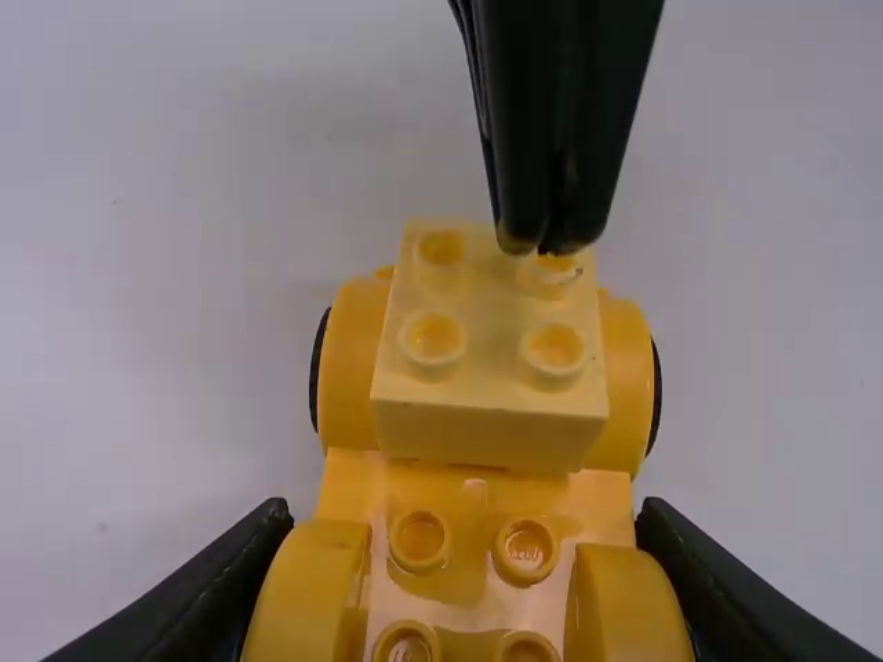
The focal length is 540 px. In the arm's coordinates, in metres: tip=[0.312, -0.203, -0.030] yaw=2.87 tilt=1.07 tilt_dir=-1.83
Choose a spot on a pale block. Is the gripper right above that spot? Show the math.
Pale block: at (490, 432)
Going straight down, the gripper lands at: (455, 531)
Gap right in the picture ≈ 0.006 m
Gap up in the picture ≈ 0.006 m
Picture right, in the arm's axes = (cos(yaw), sin(yaw)) = (cos(2.87), sin(2.87)) = (-0.963, 0.268)
Picture up, in the arm's axes = (-sin(yaw), cos(yaw)) = (-0.268, -0.963)
Move = gap right · picture right + gap up · picture up = 0.006 · (-0.963, 0.268) + 0.006 · (-0.268, -0.963) = (-0.007, -0.004) m
Goal = tip + move = (0.312, -0.203) + (-0.007, -0.004) = (0.305, -0.207) m
Distance to move = √((-0.007)² + (-0.004)²) = 0.008 m
Lined up (within 0.02 m)? 0.008 < 0.02, so yes
